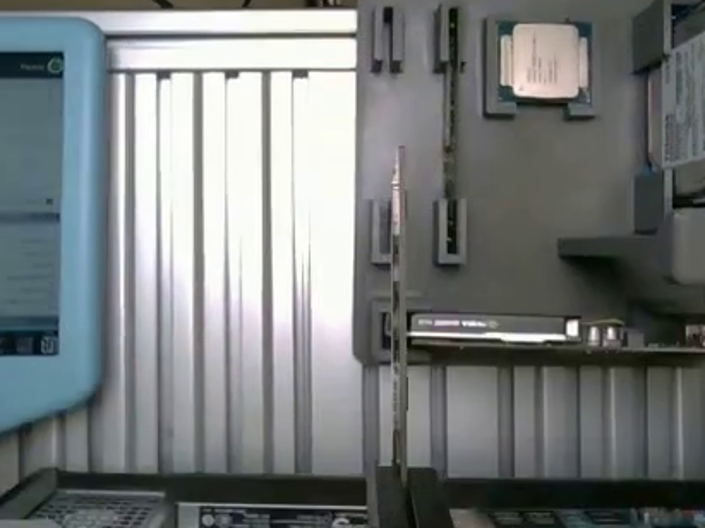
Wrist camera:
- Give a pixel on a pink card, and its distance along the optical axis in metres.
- No pink card visible.
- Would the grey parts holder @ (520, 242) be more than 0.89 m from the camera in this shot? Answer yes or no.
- No.
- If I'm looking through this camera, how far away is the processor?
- 0.375 m.
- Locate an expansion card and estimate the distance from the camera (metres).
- (572, 330), 0.317 m
